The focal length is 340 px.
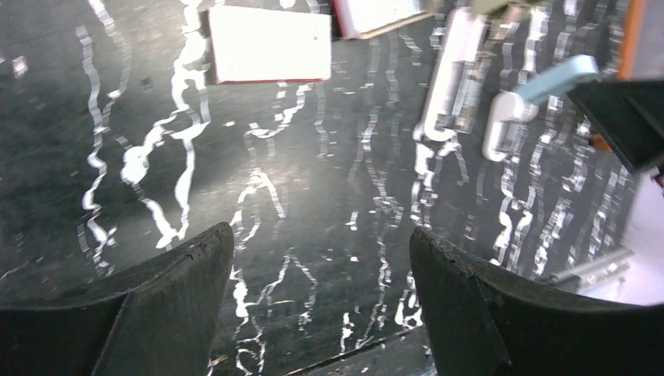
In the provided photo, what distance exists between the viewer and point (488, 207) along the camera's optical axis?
0.367m

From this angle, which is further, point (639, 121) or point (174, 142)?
point (639, 121)

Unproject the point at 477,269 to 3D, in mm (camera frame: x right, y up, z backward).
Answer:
(42, -22, -94)

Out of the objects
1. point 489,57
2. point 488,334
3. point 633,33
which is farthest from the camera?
point 633,33

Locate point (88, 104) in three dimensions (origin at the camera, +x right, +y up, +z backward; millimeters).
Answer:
(-120, 44, -168)

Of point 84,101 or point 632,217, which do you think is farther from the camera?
point 632,217

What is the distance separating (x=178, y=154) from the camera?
0.196 m

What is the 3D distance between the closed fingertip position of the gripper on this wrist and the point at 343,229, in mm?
125

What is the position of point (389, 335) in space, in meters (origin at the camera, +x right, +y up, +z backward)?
(0.064, -0.145, -0.339)

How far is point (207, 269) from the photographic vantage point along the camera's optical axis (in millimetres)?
116

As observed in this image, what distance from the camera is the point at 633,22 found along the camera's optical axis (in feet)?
1.233

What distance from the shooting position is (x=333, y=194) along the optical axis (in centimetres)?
25.9

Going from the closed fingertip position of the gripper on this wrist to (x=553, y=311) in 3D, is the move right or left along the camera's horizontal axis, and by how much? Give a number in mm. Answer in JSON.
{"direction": "right", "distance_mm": 41}

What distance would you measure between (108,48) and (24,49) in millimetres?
33

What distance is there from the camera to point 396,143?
27.7 centimetres

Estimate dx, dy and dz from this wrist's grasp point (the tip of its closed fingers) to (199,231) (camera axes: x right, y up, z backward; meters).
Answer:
(-0.078, -0.008, -0.065)

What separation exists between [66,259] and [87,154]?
0.194 feet

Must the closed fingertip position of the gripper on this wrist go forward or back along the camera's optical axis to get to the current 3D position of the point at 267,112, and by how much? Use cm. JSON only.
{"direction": "forward", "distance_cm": 6.7}

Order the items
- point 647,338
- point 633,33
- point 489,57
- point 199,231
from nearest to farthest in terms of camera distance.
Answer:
point 647,338 → point 199,231 → point 489,57 → point 633,33

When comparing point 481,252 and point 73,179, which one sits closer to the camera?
point 73,179

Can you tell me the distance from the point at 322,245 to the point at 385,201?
6.7 centimetres

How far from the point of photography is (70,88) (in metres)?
0.163

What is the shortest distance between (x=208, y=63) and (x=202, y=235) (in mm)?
113

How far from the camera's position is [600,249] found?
56.3 centimetres

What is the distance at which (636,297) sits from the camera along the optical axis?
632mm

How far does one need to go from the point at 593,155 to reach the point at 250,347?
0.502 m

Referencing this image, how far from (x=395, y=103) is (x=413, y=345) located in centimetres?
25.9
